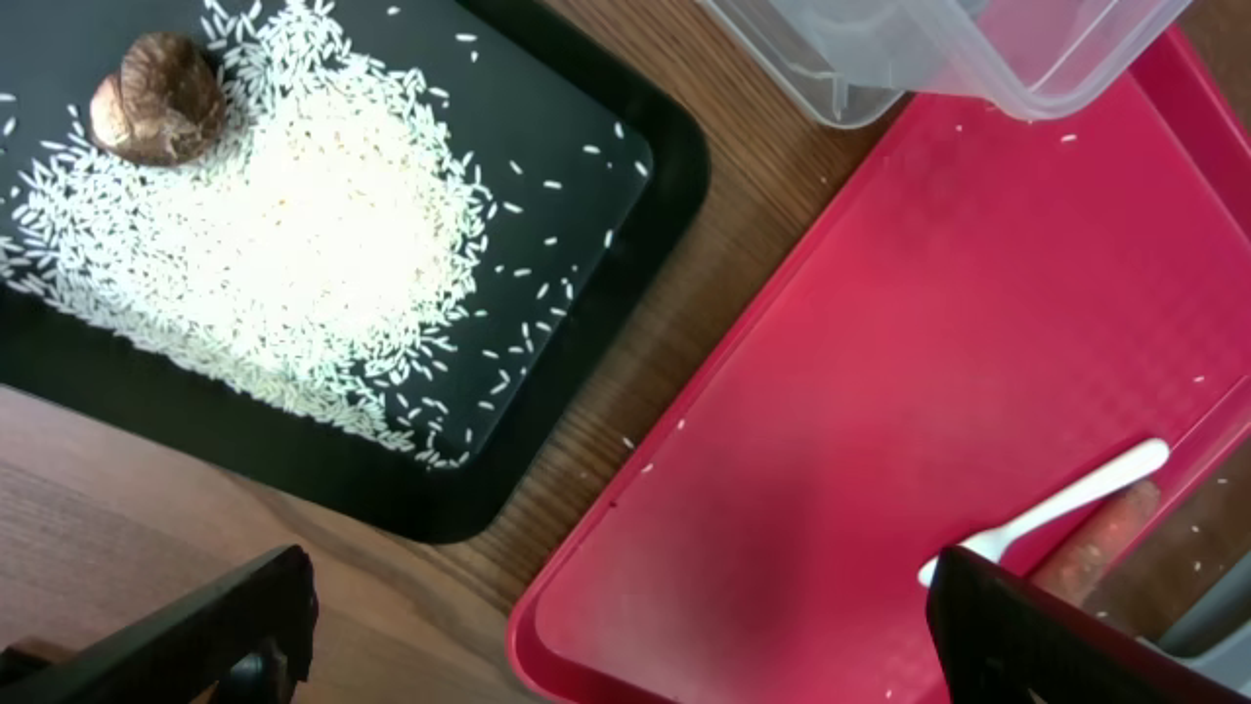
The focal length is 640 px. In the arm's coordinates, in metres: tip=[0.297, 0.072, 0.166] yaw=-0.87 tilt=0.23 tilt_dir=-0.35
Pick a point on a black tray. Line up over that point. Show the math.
Black tray: at (67, 362)
Going straight down, the gripper lands at: (539, 292)
Gap right in the image ≈ -0.166 m
Gap up in the image ≈ -0.015 m
Image right, in the arm's axes = (cos(yaw), sin(yaw)) = (cos(-0.87), sin(-0.87)) = (0.645, -0.764)
Image up, in the arm's axes = (-sin(yaw), cos(yaw)) = (0.764, 0.645)
Move = gap right × image right + gap up × image up = -0.166 × (0.645, -0.764) + (-0.015) × (0.764, 0.645) = (-0.119, 0.117) m
Target = tip + move = (0.297, 0.072) + (-0.119, 0.117) = (0.178, 0.189) m
Distance to move = √((-0.119)² + 0.117²) = 0.167 m
Already lined up (within 0.02 m)? 0.167 ≥ 0.02, so no
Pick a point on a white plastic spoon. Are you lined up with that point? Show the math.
White plastic spoon: at (1144, 458)
Going straight down, the gripper lands at: (539, 292)
Gap right in the image ≈ 0.336 m
Gap up in the image ≈ -0.108 m
Image right, in the arm's axes = (cos(yaw), sin(yaw)) = (cos(-0.87), sin(-0.87)) = (0.645, -0.764)
Image up, in the arm's axes = (-sin(yaw), cos(yaw)) = (0.764, 0.645)
Move = gap right × image right + gap up × image up = 0.336 × (0.645, -0.764) + (-0.108) × (0.764, 0.645) = (0.134, -0.326) m
Target = tip + move = (0.297, 0.072) + (0.134, -0.326) = (0.431, -0.254) m
Distance to move = √(0.134² + (-0.326)²) = 0.352 m
Lined up (within 0.02 m)? 0.352 ≥ 0.02, so no
